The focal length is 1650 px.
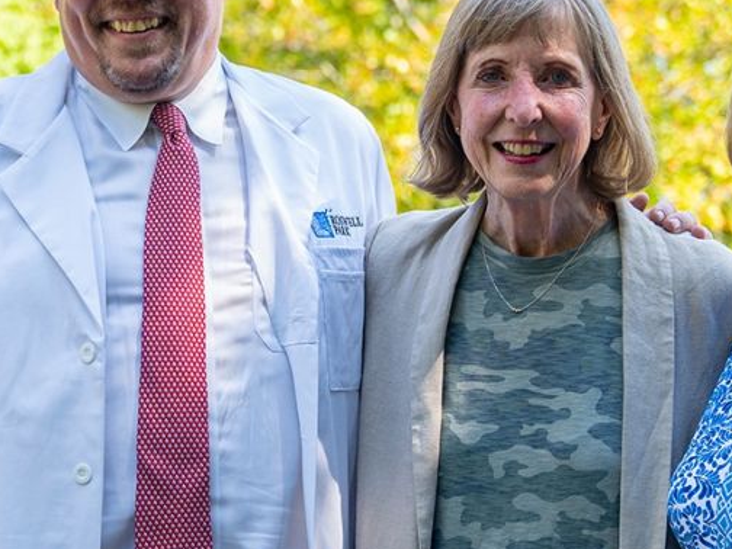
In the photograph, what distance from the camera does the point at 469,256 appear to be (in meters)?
3.05

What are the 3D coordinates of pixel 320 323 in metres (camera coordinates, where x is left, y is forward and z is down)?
(0.08, 2.99, 0.09)

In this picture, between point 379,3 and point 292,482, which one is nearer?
point 292,482

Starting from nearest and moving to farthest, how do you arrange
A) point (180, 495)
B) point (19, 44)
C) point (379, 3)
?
point (180, 495)
point (379, 3)
point (19, 44)

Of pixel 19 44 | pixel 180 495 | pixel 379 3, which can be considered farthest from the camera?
pixel 19 44

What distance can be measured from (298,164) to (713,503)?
1.03 metres

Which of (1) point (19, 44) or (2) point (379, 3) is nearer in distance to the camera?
(2) point (379, 3)

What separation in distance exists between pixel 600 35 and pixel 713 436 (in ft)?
2.43

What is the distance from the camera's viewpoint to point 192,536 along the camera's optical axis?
9.15 ft

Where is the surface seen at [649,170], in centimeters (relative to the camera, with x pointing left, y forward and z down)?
(-50, 300, -18)

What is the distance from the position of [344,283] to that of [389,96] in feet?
24.4

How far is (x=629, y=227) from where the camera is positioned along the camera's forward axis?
9.75 feet

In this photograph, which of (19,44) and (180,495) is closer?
(180,495)

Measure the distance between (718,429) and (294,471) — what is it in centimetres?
72

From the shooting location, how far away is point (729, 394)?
274 cm

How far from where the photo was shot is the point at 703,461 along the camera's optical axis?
269 centimetres

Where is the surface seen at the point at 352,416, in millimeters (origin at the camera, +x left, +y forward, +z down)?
(26, 3024, 259)

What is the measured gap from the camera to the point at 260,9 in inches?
499

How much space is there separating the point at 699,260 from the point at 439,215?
485 mm

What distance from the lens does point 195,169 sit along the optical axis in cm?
301

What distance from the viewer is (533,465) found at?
283 centimetres

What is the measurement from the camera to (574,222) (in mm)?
2997

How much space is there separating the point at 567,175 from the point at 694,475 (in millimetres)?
579
